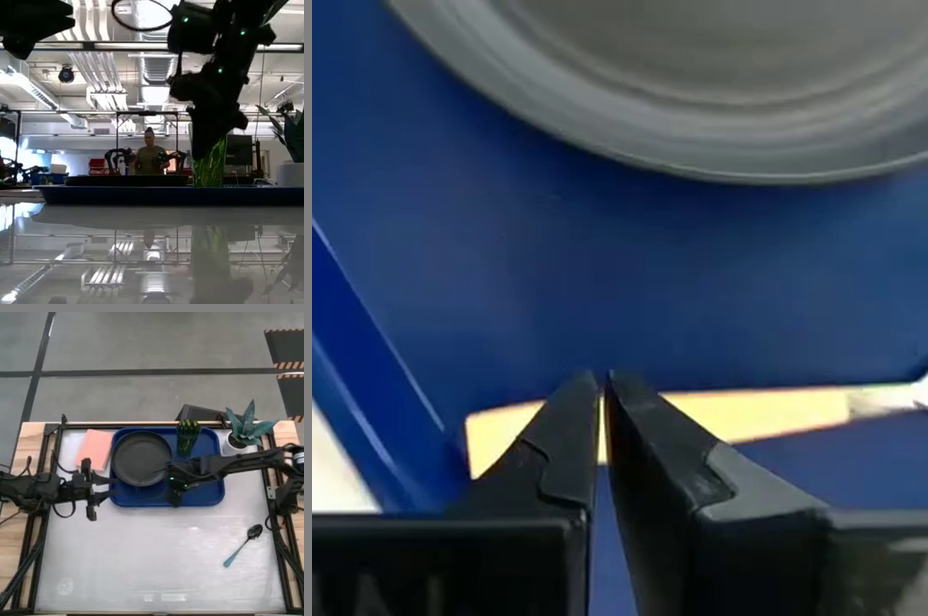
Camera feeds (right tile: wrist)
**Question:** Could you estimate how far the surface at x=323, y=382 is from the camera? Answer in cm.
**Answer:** roughly 15.4 centimeters

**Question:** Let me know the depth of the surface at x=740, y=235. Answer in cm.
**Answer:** roughly 17.9 centimeters

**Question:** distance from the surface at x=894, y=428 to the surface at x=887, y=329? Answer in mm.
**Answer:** roughly 30 millimeters

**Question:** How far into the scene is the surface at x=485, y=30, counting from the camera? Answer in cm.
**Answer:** roughly 16.3 centimeters

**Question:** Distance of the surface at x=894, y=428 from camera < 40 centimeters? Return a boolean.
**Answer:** true

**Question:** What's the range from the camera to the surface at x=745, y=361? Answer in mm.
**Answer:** roughly 177 millimeters

